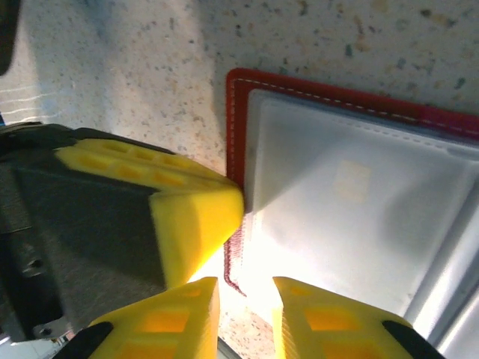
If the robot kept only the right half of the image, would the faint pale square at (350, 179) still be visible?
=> yes
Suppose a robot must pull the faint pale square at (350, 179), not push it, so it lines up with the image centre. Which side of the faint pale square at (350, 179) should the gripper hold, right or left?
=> left
